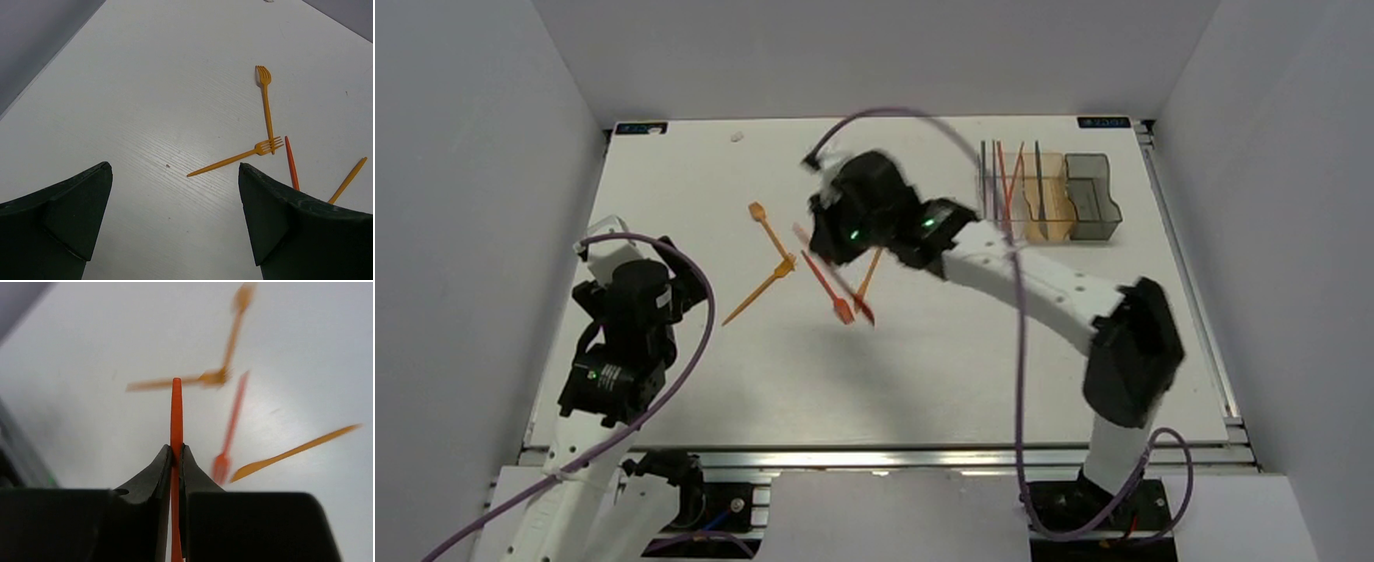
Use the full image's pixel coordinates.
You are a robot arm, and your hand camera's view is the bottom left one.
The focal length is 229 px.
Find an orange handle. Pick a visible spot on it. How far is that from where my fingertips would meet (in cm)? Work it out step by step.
Where the fingertips would meet: pixel (177, 450), depth: about 14.9 cm
Orange handle: pixel (294, 451), depth: about 32.4 cm
Ahead = object depth - fingertip depth = 32.4 - 14.9 = 17.5 cm
Right of the fingertips: about 16.0 cm
Down from the fingertips: about 2.0 cm
Straight-line distance = sqrt(ahead^2 + right^2 + down^2) = sqrt(17.5^2 + 16.0^2 + 2.0^2) = 23.8 cm
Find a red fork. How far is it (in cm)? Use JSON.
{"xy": [233, 419], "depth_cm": 34.9}
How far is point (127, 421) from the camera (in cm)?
38.8
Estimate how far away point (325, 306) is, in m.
0.337
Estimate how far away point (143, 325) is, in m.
0.403
